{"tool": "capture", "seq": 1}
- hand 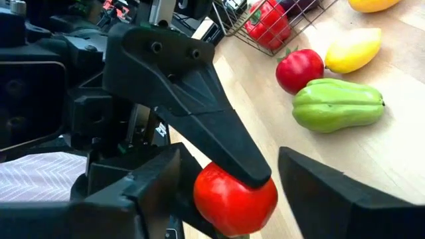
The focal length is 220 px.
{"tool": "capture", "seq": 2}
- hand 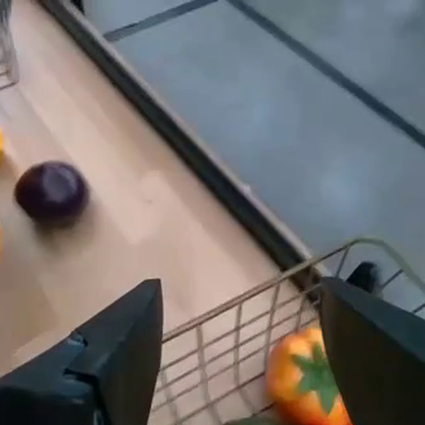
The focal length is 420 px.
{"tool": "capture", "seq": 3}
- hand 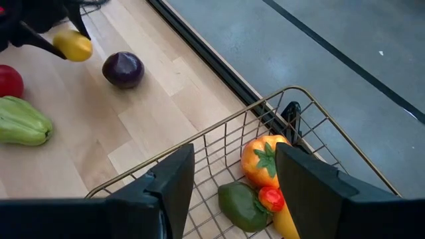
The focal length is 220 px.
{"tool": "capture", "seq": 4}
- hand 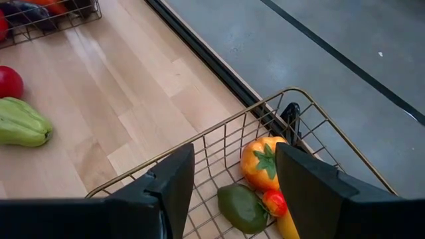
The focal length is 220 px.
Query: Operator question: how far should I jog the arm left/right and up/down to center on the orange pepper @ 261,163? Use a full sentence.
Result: You point straight at the orange pepper @ 261,163 after moving 0.054 metres right and 0.104 metres down.
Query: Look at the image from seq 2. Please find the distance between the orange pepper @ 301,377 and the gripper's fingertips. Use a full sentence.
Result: From the end effector fingertips to the orange pepper @ 301,377 it is 0.217 metres.
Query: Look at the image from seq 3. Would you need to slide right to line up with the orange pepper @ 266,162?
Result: yes
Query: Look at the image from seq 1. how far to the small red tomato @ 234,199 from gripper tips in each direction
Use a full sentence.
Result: The hand-frame displacement from the fingertips to the small red tomato @ 234,199 is 0.003 metres left, 0.002 metres down and 0.028 metres back.
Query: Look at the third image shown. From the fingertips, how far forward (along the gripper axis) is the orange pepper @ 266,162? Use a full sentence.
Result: The remaining forward travel before the fingers are even with the orange pepper @ 266,162 is 0.160 metres.
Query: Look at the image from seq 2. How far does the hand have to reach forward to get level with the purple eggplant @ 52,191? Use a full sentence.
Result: The forward offset of the purple eggplant @ 52,191 from the gripper's fingertips along the tool axis is 0.283 metres.
